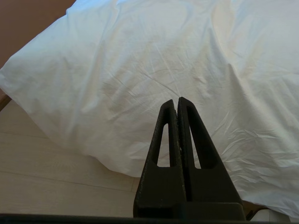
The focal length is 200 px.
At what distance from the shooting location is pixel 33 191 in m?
0.864

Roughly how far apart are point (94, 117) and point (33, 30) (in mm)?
1231

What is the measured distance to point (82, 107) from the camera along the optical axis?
0.523 m

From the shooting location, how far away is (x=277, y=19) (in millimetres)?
450

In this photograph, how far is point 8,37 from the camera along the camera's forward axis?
123.9 centimetres

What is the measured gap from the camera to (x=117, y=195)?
81.8cm

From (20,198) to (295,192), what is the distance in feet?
3.181

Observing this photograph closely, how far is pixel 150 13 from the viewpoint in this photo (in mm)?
480

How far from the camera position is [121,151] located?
1.944ft

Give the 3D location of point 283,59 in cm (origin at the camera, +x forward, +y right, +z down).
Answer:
(40.2, 27.4, -10.8)

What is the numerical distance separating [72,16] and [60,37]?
0.070 meters

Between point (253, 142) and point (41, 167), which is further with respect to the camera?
point (41, 167)

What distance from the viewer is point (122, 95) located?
490 millimetres

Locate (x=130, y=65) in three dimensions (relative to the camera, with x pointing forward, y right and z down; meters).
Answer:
(0.468, -0.044, -0.106)

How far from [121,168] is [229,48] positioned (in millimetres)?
452

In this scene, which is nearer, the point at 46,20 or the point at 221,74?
the point at 221,74

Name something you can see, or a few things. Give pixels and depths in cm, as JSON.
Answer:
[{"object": "duvet", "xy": [176, 62], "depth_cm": 44.6}]

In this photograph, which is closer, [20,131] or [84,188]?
[84,188]
